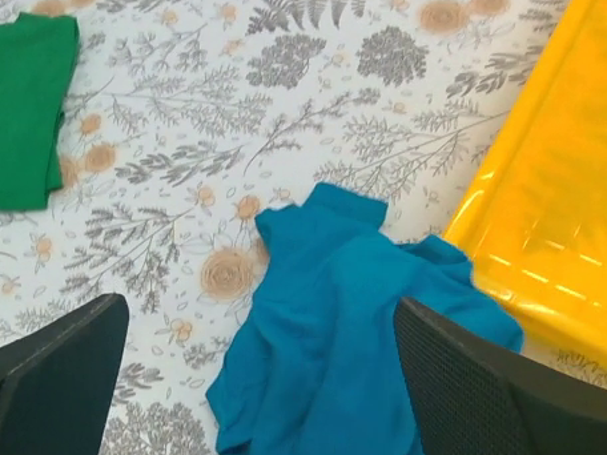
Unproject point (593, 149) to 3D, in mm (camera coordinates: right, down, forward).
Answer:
(208, -56, 394)

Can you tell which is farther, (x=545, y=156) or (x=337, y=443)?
(x=545, y=156)

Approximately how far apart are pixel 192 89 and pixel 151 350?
0.229 metres

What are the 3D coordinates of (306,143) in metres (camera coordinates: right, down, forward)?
(0.002, -0.067, 0.422)

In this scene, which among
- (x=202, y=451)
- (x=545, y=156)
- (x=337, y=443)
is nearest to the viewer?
(x=337, y=443)

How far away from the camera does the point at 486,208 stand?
0.379m

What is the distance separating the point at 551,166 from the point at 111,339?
13.87 inches

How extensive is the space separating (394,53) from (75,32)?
0.295 m

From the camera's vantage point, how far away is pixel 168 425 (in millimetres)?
340

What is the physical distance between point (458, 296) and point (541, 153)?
0.602ft

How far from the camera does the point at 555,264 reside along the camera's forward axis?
362 mm

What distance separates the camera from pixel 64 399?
4.05 inches

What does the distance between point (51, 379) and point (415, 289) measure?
206 mm

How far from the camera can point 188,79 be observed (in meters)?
0.463

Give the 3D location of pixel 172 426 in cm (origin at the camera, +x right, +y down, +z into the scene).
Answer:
(-8.8, 13.4, 34.0)

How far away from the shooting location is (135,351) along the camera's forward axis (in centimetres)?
36.3

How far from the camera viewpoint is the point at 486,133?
410 mm

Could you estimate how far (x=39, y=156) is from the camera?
425mm

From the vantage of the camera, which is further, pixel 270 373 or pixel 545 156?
pixel 545 156

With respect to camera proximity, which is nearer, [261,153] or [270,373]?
[270,373]

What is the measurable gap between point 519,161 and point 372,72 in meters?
0.139

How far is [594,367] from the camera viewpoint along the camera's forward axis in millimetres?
330

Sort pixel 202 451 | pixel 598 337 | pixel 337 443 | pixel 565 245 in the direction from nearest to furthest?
pixel 337 443 < pixel 598 337 < pixel 202 451 < pixel 565 245
